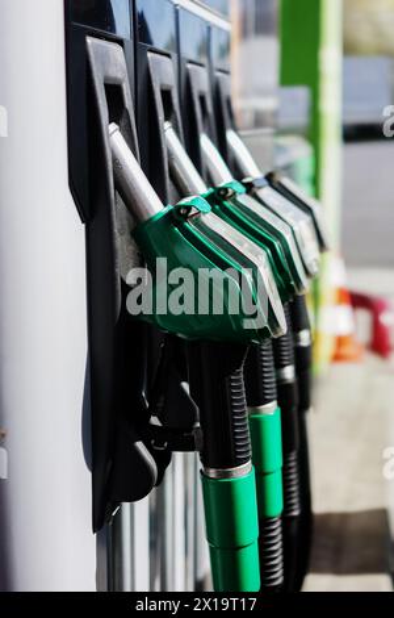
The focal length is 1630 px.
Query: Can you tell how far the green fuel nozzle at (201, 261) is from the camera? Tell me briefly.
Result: The green fuel nozzle at (201, 261) sits about 1.75 m away.
